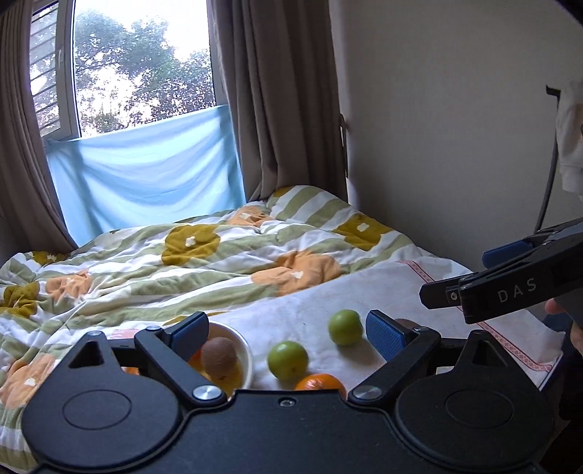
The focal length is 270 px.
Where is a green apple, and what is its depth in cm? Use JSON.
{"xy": [288, 361], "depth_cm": 32.2}
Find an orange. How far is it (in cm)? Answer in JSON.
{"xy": [321, 383], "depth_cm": 28.0}
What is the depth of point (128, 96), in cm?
114.9
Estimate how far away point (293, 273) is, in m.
0.876
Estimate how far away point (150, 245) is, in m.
1.074
